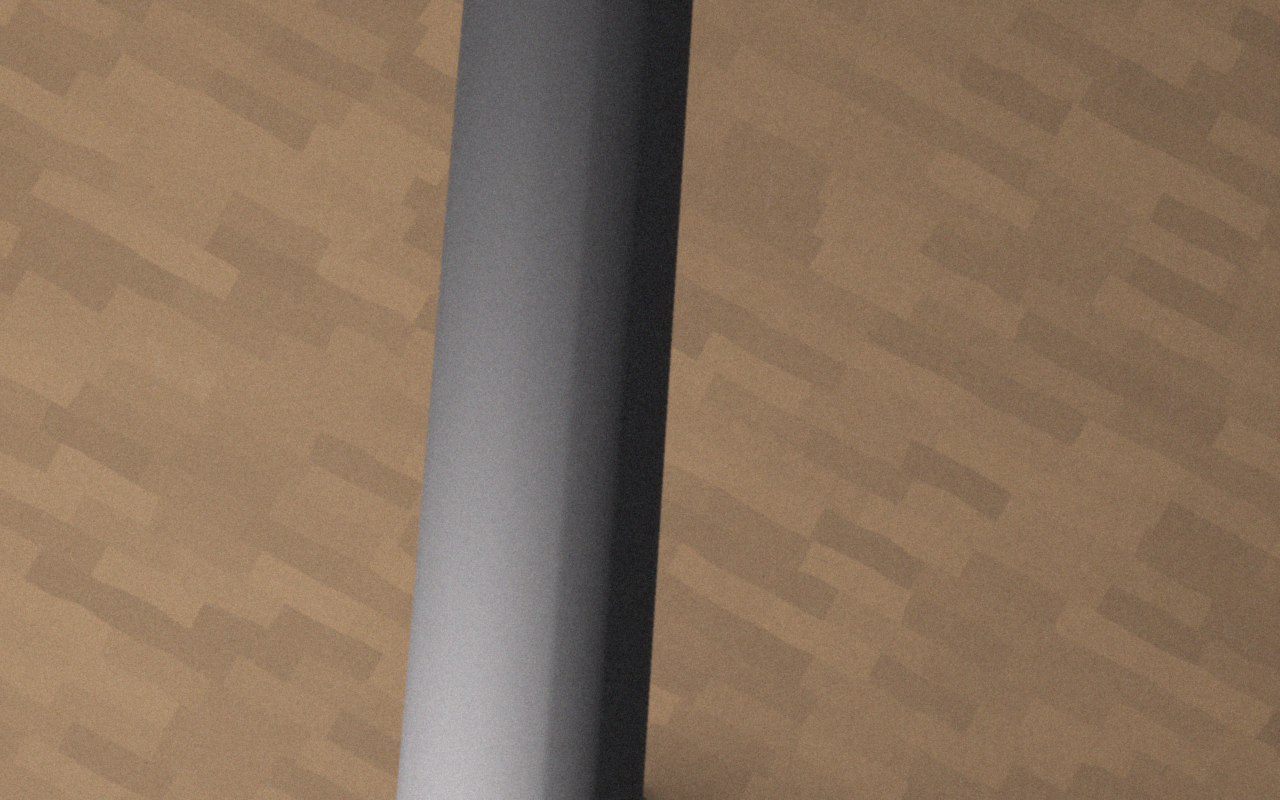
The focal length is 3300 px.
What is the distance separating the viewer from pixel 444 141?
1.330 meters

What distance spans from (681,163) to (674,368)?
1.719ft

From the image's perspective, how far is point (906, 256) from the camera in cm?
132.8

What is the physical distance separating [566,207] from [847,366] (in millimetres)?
563

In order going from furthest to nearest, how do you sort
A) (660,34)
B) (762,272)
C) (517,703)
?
(762,272) > (660,34) > (517,703)

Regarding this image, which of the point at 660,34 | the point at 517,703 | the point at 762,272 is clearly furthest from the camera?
the point at 762,272

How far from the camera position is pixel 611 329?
0.769m

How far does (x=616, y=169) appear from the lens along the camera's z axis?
0.780 meters

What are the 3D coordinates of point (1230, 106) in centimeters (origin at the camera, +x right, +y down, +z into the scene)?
(23.8, -11.8, 133.1)

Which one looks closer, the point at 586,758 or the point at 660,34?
the point at 586,758

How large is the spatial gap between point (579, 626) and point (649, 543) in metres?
0.032

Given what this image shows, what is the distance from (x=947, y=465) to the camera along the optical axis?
132.4cm

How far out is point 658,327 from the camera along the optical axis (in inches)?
30.74

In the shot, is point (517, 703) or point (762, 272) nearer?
point (517, 703)

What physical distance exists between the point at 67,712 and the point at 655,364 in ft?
1.983

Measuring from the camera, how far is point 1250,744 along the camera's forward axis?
1319 mm

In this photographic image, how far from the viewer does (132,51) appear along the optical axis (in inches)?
52.44

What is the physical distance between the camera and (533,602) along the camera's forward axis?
74.7 cm

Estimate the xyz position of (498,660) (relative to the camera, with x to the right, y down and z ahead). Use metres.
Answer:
(-0.032, 0.059, 0.743)

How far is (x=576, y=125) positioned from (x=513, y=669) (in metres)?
0.131

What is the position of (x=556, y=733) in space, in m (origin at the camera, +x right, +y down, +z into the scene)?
(-0.019, 0.075, 0.740)

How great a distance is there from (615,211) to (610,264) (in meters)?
0.013
